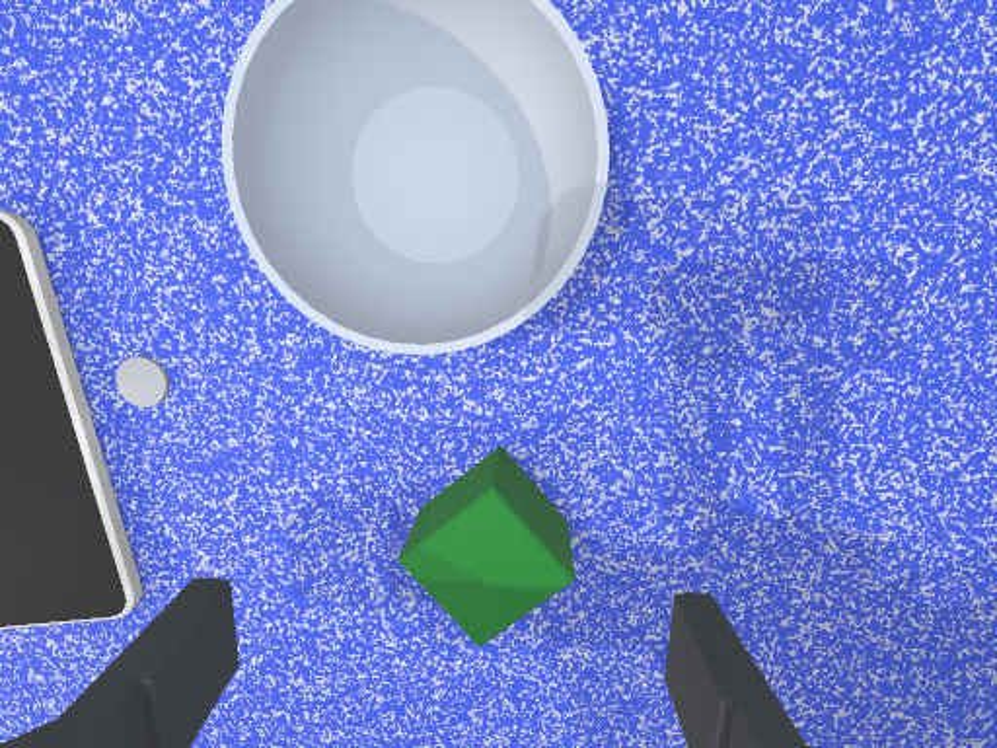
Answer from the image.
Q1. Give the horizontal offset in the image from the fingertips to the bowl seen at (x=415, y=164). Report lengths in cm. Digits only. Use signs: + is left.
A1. +1.8

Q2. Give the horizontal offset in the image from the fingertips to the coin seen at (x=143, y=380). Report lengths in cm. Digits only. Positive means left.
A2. +12.1

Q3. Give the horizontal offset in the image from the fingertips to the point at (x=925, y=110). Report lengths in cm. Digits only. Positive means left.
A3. -14.1

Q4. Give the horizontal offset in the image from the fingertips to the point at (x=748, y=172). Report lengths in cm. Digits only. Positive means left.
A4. -8.9

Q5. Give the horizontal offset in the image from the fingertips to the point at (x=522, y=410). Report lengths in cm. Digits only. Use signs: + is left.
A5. -1.8

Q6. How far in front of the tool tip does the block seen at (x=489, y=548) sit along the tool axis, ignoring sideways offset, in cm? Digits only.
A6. 4.7

